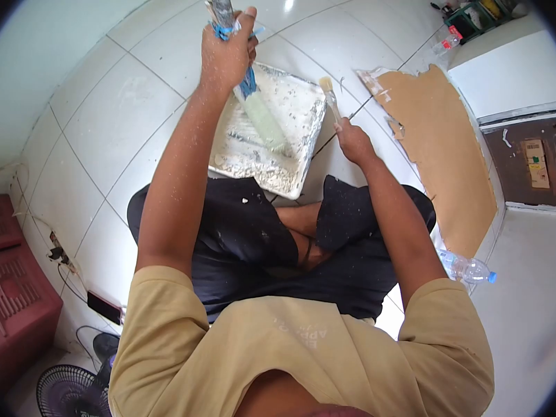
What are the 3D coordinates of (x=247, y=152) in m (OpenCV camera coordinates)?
(-0.084, -0.152, 0.565)

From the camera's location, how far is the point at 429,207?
43.6 cm

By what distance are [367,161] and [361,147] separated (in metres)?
0.04

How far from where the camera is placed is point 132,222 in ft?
1.09

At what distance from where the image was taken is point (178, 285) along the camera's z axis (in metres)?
0.25

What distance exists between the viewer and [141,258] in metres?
0.26

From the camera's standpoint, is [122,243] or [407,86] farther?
[407,86]

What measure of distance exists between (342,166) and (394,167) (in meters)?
0.21

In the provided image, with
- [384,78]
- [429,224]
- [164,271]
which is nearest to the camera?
[164,271]

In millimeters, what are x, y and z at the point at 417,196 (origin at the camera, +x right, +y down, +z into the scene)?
(349, -31, 453)

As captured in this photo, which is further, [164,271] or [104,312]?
[104,312]

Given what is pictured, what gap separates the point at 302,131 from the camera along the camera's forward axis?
57.3 cm

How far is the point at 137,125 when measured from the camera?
514 millimetres

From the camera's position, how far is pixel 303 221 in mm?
519

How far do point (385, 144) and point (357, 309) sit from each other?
1.735 ft

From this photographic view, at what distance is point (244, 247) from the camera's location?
15.95 inches

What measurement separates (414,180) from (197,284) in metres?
0.76

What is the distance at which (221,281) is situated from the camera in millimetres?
384

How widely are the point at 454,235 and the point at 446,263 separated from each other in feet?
0.71

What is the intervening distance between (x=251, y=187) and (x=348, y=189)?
23.2cm

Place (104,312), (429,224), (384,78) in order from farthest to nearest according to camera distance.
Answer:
1. (384,78)
2. (104,312)
3. (429,224)

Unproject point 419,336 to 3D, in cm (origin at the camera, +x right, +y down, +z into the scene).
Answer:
(17.6, 15.5, 18.4)

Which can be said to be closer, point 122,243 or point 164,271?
point 164,271
